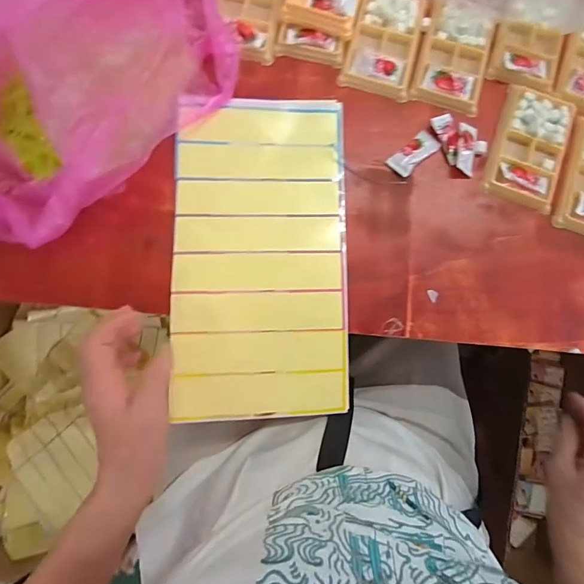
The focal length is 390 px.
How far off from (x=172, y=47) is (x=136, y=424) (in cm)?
38.0

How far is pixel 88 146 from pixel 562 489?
0.554m

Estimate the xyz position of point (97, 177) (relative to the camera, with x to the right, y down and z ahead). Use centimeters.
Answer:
(-17.7, -10.7, 37.4)

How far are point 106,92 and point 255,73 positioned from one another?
157 mm

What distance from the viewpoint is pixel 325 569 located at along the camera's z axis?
0.738 feet

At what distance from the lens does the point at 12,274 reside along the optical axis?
1.400 ft

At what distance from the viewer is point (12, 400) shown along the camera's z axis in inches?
36.64

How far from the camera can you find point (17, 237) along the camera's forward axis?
388 mm

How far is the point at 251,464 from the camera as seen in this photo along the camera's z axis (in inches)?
15.29

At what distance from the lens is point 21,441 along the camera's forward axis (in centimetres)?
87.5

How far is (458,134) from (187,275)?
32.9cm

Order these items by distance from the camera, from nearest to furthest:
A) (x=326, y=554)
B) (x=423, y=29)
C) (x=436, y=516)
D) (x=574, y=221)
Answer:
(x=326, y=554), (x=436, y=516), (x=574, y=221), (x=423, y=29)

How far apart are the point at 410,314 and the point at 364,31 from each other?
32.6cm

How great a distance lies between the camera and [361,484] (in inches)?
12.67

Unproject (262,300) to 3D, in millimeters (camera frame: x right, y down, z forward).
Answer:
(-28, 8, 409)

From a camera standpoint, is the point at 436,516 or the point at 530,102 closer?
the point at 436,516

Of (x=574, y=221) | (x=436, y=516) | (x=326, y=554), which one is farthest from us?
(x=574, y=221)

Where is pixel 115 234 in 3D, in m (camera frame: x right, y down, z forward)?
(-0.181, -0.061, 0.423)

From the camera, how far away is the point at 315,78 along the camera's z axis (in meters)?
0.433

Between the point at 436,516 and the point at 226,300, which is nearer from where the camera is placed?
the point at 436,516

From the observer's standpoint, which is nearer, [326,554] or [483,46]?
[326,554]

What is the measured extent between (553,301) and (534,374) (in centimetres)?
69.8

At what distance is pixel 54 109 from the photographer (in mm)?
352
